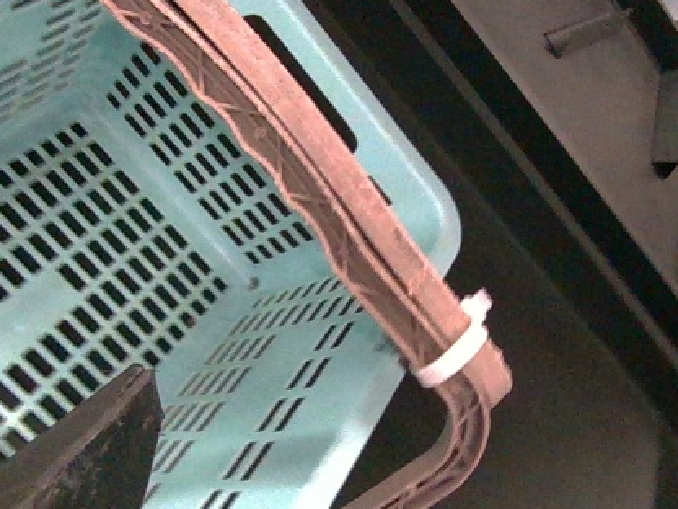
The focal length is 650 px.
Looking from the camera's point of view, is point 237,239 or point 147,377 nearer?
point 147,377

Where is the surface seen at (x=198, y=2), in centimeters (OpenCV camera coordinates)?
(-4.1, -7.3, 18.8)

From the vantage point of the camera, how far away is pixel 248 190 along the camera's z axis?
0.48 metres

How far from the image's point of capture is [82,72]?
17.95 inches

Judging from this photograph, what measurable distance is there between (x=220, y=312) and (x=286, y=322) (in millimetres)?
75

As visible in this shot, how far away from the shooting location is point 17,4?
32.2 centimetres

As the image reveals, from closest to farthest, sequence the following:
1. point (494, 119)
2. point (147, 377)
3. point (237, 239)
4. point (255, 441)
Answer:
point (147, 377)
point (255, 441)
point (237, 239)
point (494, 119)

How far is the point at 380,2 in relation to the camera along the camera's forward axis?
0.69 metres

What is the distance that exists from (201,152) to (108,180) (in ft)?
0.23

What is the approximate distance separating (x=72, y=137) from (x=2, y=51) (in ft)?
0.41

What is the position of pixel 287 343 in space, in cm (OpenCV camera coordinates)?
(-3.2, 5.7, 41.8)

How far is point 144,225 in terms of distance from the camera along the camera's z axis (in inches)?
19.29

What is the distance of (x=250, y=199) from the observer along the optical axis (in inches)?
19.14

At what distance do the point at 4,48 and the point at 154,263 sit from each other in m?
0.19

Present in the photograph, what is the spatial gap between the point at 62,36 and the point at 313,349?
0.24 metres

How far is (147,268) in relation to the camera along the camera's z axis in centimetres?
48.1

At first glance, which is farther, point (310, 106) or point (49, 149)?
point (49, 149)

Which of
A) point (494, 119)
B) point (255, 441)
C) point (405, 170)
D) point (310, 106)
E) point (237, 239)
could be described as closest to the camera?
point (310, 106)

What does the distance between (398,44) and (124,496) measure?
0.68 metres

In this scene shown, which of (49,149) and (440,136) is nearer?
(49,149)

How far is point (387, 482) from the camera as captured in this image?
245 mm

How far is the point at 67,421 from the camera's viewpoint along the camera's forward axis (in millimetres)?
80

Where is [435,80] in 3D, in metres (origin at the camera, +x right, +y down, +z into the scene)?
(0.108, -0.193, 0.718)
